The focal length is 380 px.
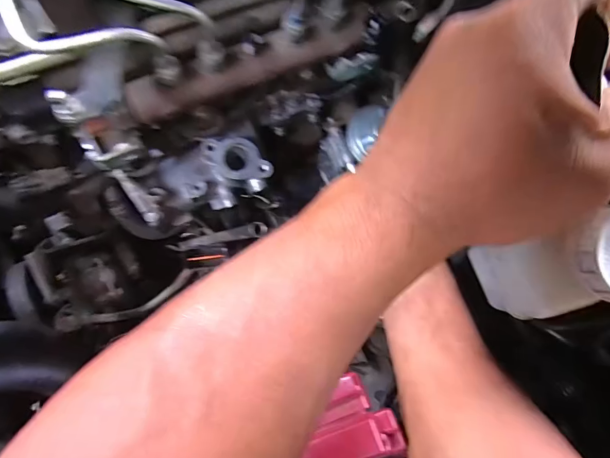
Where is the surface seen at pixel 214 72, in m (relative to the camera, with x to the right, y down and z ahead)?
(-0.071, -0.121, 0.300)

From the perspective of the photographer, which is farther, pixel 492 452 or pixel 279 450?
pixel 492 452

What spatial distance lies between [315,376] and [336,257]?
0.047m

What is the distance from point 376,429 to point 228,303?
182mm

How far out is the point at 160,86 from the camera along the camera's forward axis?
29.4 centimetres

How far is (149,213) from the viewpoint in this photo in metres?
0.366

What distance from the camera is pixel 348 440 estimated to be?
0.268 metres

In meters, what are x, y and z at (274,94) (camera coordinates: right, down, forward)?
(-0.034, -0.147, 0.425)

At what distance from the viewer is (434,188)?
0.486ft

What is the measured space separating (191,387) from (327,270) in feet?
0.213

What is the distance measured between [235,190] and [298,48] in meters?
0.155

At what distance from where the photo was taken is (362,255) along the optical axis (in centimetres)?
14.5

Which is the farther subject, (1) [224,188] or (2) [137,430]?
(1) [224,188]

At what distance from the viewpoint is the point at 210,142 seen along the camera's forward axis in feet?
1.266

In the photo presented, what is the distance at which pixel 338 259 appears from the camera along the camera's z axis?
0.145 metres

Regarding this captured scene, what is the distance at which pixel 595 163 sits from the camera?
5.40 inches

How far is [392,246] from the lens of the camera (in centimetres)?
14.8

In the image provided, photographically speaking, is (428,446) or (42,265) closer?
(428,446)

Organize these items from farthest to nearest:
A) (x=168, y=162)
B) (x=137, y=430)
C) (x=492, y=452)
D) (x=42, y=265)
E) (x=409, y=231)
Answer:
(x=42, y=265), (x=168, y=162), (x=492, y=452), (x=409, y=231), (x=137, y=430)

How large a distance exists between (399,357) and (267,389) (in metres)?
0.202

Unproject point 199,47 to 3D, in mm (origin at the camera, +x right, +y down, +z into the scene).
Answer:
(-77, -132, 283)

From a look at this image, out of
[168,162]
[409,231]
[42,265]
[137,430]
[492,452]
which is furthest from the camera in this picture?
[42,265]

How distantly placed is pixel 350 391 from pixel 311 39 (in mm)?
284
